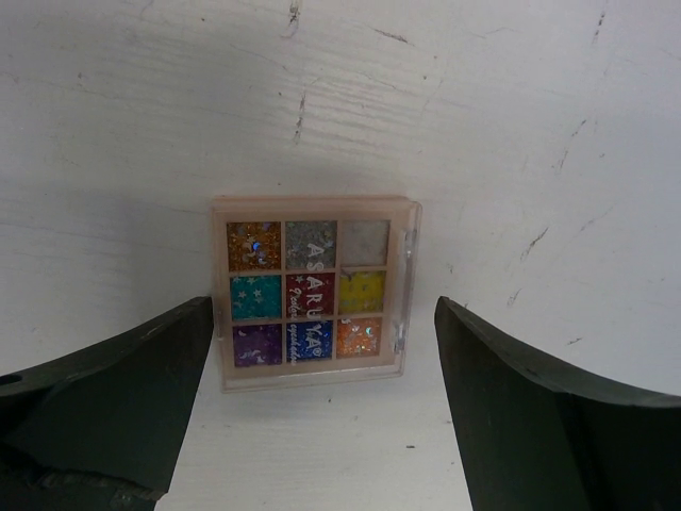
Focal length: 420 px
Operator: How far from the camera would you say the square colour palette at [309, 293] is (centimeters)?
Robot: It's roughly 15.0 cm from the lens.
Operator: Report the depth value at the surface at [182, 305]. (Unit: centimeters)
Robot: Estimated at 13.3 cm.
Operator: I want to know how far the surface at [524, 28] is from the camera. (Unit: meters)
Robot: Its depth is about 0.137 m.
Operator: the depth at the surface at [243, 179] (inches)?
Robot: Estimated at 5.3 in.
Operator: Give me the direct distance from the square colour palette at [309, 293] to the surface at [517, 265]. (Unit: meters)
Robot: Just about 0.088 m.
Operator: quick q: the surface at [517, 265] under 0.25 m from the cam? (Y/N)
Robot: Y
